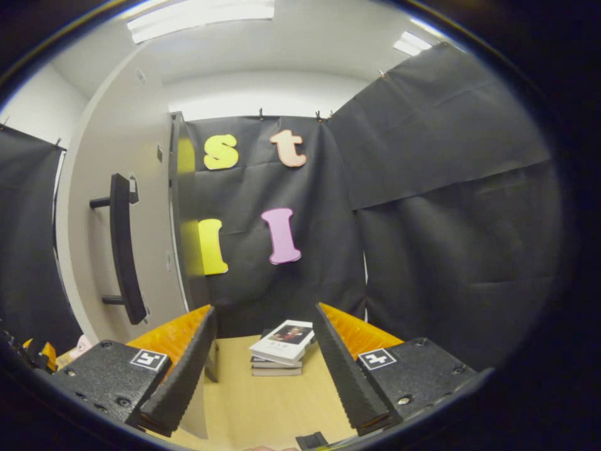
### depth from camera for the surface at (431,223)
about 65.6 centimetres

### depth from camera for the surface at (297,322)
about 72.2 centimetres

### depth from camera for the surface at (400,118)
about 69.4 centimetres

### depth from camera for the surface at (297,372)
about 48.5 centimetres

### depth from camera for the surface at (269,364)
about 50.9 centimetres

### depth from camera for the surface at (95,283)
about 9.1 centimetres

